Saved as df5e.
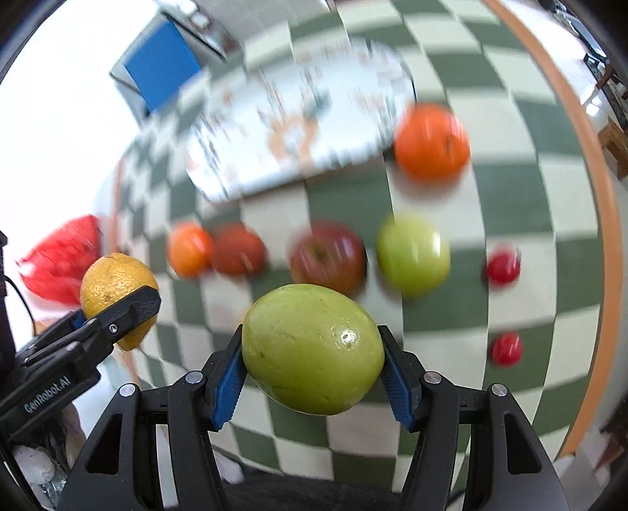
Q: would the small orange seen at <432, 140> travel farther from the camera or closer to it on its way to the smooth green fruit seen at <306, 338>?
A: Closer.
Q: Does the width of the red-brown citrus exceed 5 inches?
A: No.
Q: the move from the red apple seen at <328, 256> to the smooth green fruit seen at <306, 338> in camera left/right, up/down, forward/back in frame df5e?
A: 0.5 inches left, 1.3 inches down, 3.4 inches back.
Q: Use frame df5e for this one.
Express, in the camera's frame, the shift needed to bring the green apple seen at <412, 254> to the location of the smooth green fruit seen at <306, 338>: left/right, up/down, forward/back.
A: 2.7 inches left, 1.3 inches down, 2.7 inches back.
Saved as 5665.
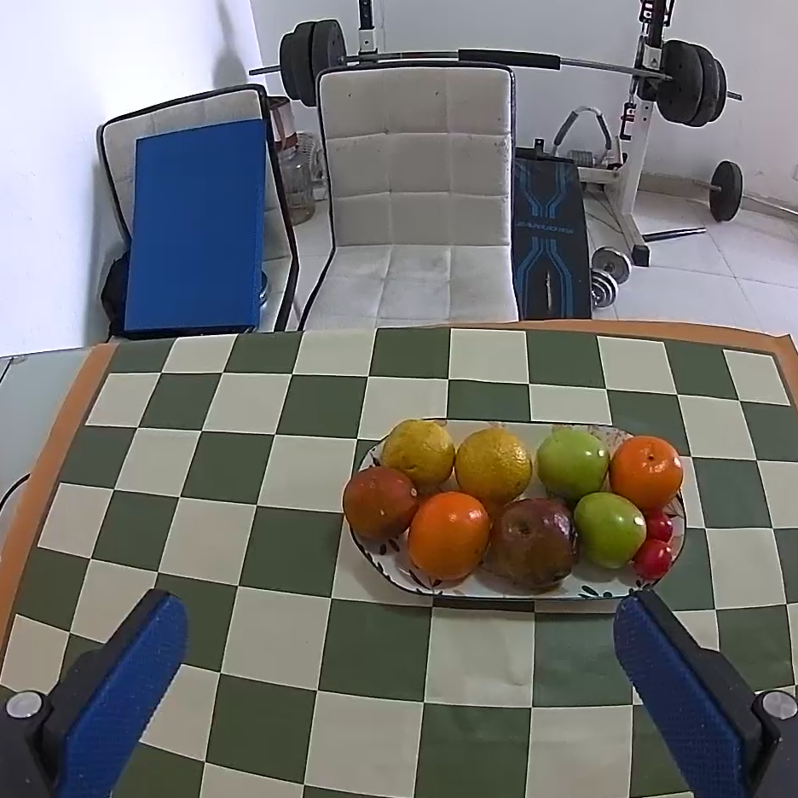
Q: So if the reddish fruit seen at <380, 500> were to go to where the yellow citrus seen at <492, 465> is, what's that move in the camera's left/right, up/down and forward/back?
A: 3.2 inches right, 0.9 inches up, 0.7 inches forward.
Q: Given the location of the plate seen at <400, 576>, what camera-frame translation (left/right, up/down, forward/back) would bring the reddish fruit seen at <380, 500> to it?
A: 0.6 inches right, 2.3 inches down, 0.4 inches forward.
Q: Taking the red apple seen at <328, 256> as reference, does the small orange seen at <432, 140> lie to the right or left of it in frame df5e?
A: Right.
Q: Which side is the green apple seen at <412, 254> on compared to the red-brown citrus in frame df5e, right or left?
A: Right.
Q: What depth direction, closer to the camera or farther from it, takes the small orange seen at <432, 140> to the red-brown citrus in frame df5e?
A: Farther.
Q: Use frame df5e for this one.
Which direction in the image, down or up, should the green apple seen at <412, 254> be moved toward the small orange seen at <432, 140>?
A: Up.
